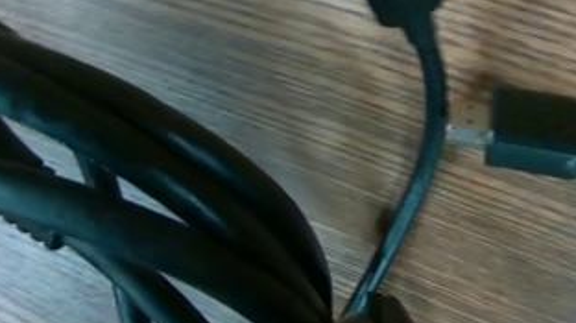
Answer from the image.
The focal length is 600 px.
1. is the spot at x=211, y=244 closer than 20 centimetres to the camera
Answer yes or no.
Yes
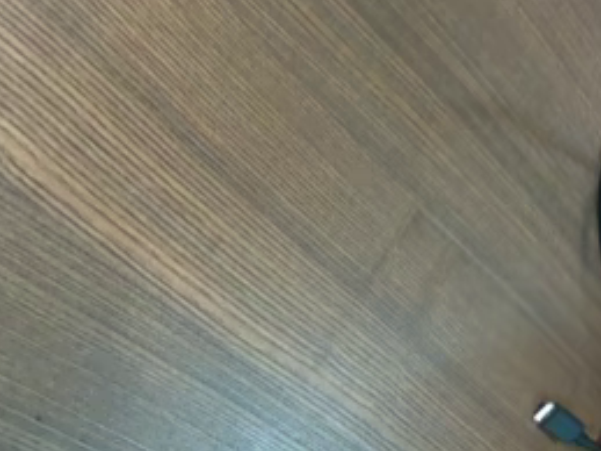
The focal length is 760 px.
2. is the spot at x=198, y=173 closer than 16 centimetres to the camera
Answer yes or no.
No
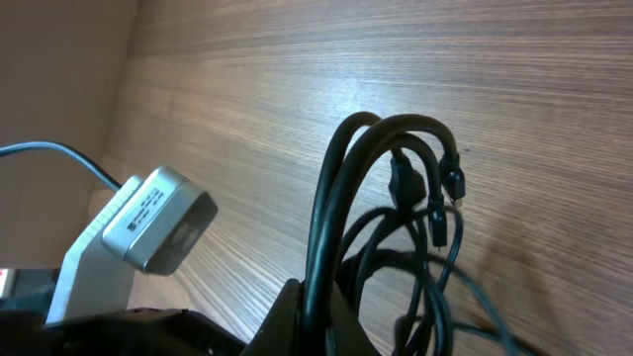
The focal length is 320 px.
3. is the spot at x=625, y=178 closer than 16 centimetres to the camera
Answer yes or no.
No
